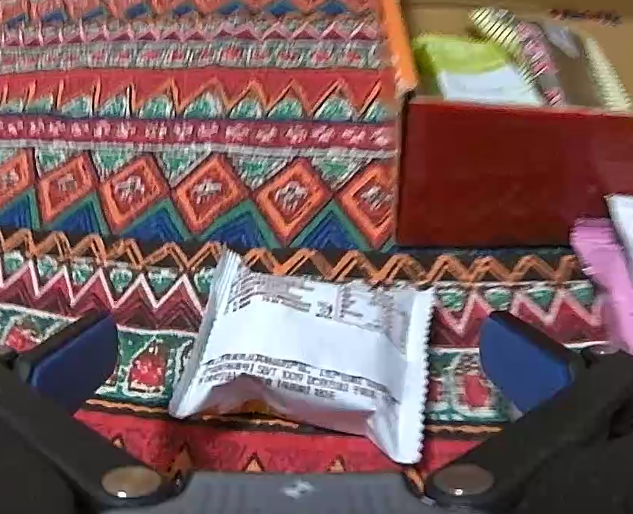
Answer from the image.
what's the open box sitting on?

a colorful patterned cloth

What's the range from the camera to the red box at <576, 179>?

185 millimeters

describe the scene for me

A gripper with open jaws is over a colorful cloth with zigzag and diamond patterns, and a white sealed packet lies between the jaws. At the upper right is an open reddish box with some wrapped packets inside. Part of a pink item shows at the right edge.

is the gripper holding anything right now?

No, the jaws are open and don't appear to be gripping anything.

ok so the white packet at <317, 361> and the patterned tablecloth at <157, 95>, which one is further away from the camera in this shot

The patterned tablecloth

